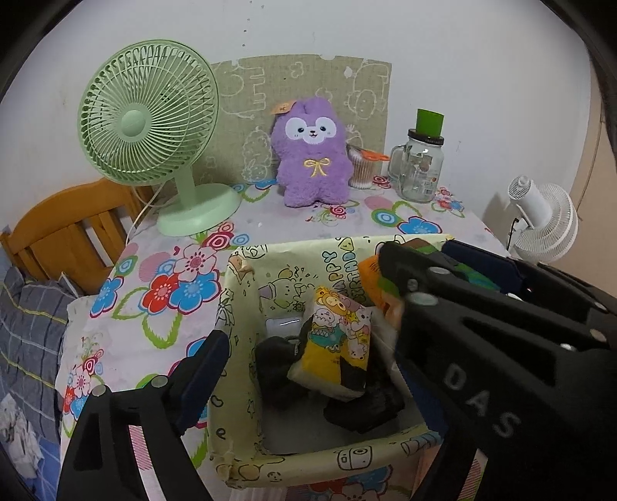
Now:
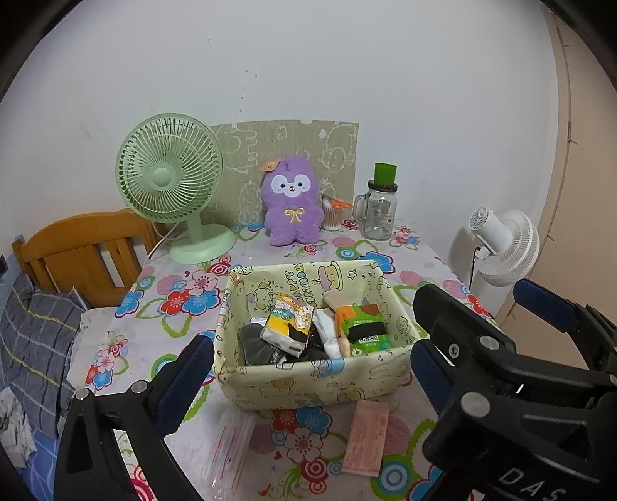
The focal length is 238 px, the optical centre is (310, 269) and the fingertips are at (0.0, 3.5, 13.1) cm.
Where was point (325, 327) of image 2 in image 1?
[385, 336]
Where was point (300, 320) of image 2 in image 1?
[354, 341]
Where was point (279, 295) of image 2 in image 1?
[319, 294]
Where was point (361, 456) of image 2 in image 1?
out of view
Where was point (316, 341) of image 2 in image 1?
[375, 364]
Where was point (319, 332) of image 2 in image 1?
[379, 348]
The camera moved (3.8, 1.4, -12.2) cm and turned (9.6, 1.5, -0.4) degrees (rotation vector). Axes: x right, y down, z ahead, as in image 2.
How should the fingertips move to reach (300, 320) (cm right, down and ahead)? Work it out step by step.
Match in image 1: (354, 341)
Lens distortion: small
With the camera's turn undone = (354, 341) rotated by (-9.6, -1.5, 0.4) degrees = (350, 387)
Parallax in y = 387 − 320 = 67 px
Pixels from centre = 387 − 269 = 118 px
Depth = (focal length × move down − pixels from centre × move ahead) / parallax = (238 × 1.4 − 118 × (-12.2)) / 67 = (333.2 − (-1439.6)) / 67 = 1772.8 / 67 = 26.5 cm
Right of the camera ≈ -1.2 cm
Down from the camera ≈ 5.8 cm
Offset = (right, down, depth) − fingertips = (-1.2, 5.8, 26.5) − (0.0, 3.5, 13.1) = (-1.2, 2.3, 13.4) cm
Would the fingertips close on that exact spot? no
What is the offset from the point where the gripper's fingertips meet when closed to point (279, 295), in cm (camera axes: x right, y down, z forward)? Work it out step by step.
Match in image 1: (319, 294)
Lens distortion: small
With the camera's turn undone = (319, 294) rotated by (-9.6, -1.5, 0.4) degrees = (313, 335)
Parallax in y = 335 − 295 = 40 px
Pixels from centre = 335 − 269 = 66 px
Depth = (focal length × move down − pixels from centre × move ahead) / parallax = (238 × 1.4 − 66 × (-12.2)) / 40 = (333.2 − (-805.2)) / 40 = 1138.4 / 40 = 28.5 cm
Right of the camera = (x − centre x) × depth / focal length = (279 − 310) × 28.5 / 238 = -3.7 cm
Down from the camera = (y − centre y) × depth / focal length = (295 − 269) × 28.5 / 238 = 3.1 cm
Offset = (right, down, depth) − fingertips = (-3.7, 3.1, 28.5) − (0.0, 3.5, 13.1) = (-3.7, -0.4, 15.4) cm
Would the fingertips close on that exact spot? no
